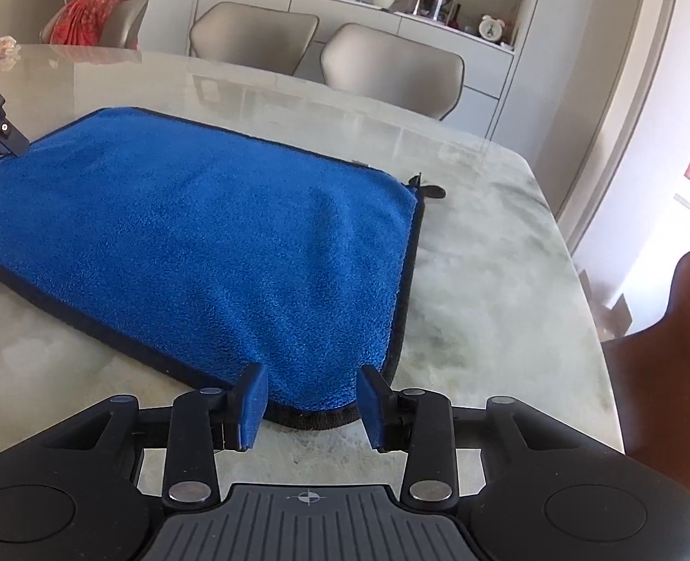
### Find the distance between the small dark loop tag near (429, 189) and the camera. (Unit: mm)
394 mm from the camera.

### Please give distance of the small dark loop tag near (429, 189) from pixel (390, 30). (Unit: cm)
About 115 cm.

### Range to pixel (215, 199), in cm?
28 cm.

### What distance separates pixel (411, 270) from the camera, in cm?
It's about 27 cm away.

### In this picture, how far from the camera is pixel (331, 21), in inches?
Depth: 50 in.

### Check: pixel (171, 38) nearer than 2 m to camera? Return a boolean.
True

